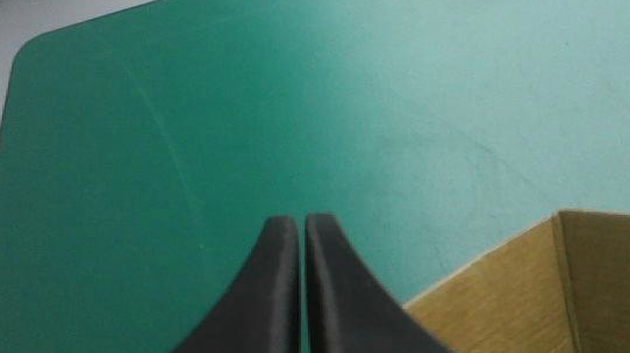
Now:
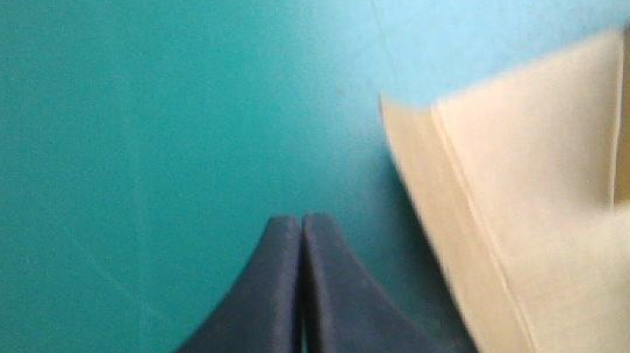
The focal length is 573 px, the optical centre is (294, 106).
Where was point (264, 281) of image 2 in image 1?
on the gripper
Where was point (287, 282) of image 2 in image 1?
on the gripper
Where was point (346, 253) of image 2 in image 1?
on the gripper
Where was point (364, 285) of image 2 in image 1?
on the gripper
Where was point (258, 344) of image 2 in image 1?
on the gripper
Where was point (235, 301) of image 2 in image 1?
on the gripper
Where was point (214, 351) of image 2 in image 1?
on the gripper
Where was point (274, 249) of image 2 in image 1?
on the gripper
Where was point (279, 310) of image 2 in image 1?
on the gripper
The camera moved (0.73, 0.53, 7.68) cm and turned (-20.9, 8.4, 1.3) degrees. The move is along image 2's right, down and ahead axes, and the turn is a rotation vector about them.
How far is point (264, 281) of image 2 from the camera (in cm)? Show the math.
Same point in image 1: it moves with the camera, so can't triangulate
Depth by eye ≈ 8.9 cm
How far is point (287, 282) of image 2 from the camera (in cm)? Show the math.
Same point in image 1: it moves with the camera, so can't triangulate
Depth by eye ≈ 8.9 cm
